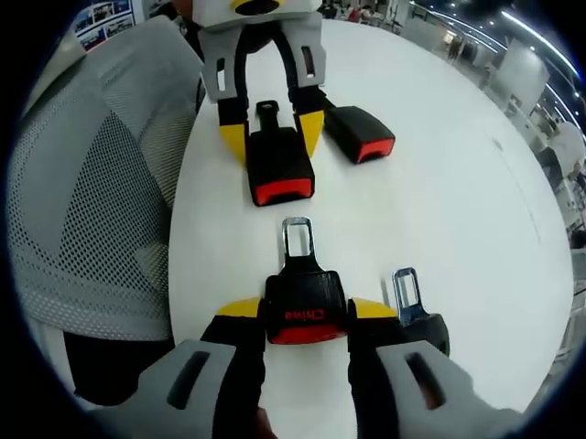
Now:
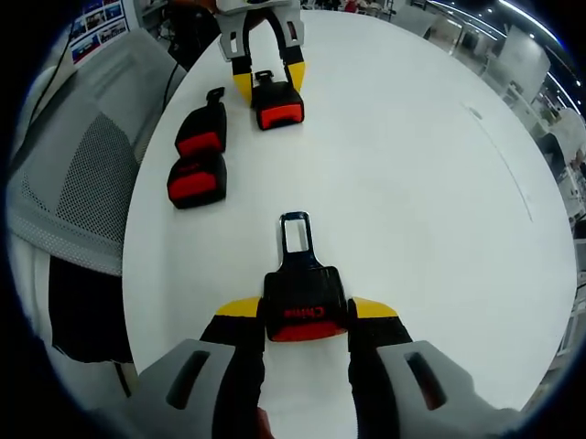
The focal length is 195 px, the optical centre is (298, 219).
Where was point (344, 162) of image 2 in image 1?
[423, 208]
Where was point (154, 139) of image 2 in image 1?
[191, 153]
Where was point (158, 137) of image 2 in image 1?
[197, 151]
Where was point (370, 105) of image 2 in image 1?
[426, 142]
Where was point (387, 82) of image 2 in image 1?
[431, 114]
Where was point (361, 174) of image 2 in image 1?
[436, 220]
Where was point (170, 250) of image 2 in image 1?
hidden
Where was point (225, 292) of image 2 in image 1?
[338, 351]
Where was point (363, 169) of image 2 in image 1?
[437, 215]
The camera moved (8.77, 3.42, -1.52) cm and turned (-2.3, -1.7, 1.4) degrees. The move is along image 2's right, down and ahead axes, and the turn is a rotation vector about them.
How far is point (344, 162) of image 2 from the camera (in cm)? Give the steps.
Same point in image 1: (423, 208)
Lens distortion: too large to triangulate
Estimated depth ≈ 18.0 cm
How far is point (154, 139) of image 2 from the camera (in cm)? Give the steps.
Same point in image 1: (191, 153)
Lens distortion: too large to triangulate
Estimated depth ≈ 20.4 cm
